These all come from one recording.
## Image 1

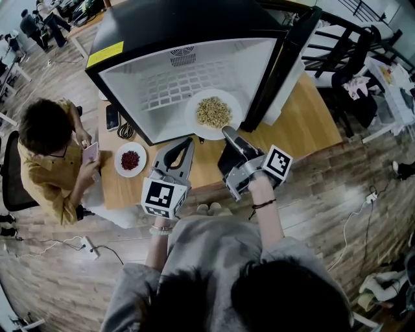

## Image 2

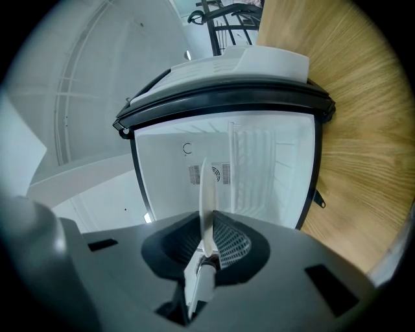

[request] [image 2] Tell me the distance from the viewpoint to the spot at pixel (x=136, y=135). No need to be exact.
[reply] 209 mm
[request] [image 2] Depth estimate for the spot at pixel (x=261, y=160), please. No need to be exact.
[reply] 348 mm
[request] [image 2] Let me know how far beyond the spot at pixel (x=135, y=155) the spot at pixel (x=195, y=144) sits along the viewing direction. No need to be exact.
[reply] 169 mm
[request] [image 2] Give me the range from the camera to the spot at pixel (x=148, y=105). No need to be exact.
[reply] 140 mm
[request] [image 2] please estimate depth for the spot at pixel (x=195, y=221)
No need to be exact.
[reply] 88 mm
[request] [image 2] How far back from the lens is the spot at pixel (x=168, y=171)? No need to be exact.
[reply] 334 mm
